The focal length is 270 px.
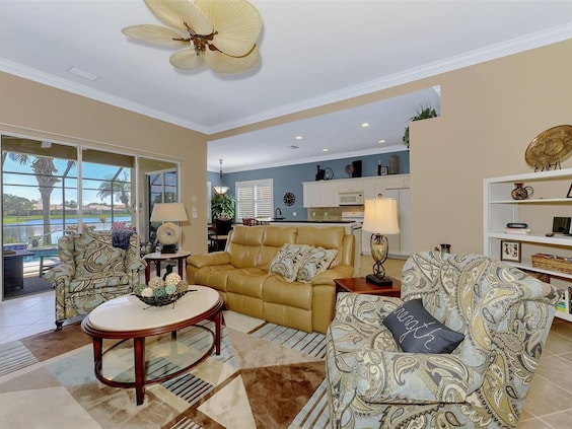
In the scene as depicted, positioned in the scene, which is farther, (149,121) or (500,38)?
(149,121)

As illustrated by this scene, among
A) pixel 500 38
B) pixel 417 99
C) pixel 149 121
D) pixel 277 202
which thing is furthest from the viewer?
pixel 277 202

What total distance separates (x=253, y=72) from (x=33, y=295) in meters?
4.15

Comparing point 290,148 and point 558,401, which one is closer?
point 558,401

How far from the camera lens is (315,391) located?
174cm

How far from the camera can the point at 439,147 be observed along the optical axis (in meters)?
3.18

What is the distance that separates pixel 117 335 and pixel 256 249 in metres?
2.06

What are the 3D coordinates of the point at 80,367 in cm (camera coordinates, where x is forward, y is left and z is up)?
(206, 155, -115)

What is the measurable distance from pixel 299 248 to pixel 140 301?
1.61 m

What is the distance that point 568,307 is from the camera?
228cm

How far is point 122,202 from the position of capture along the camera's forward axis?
4.56m

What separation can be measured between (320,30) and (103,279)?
3.39 m

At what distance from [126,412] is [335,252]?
211 centimetres

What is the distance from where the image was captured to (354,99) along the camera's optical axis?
150 inches

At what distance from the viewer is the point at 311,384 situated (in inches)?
71.4

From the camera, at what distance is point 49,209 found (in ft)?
12.8

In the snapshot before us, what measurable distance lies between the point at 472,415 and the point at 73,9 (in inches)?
152

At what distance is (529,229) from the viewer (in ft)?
8.76

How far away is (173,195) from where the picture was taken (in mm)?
5244

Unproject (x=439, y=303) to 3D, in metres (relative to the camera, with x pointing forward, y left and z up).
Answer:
(1.48, -0.86, -0.50)

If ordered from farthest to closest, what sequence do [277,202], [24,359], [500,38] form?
1. [277,202]
2. [500,38]
3. [24,359]

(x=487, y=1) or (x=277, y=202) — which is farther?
(x=277, y=202)

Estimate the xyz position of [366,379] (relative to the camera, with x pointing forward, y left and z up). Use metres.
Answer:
(1.05, -0.32, -0.65)
